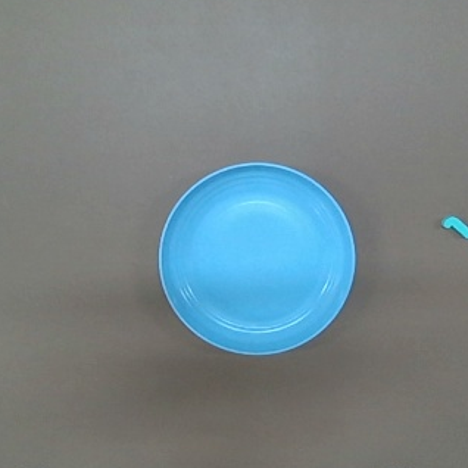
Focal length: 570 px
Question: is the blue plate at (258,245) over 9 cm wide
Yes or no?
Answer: Yes.

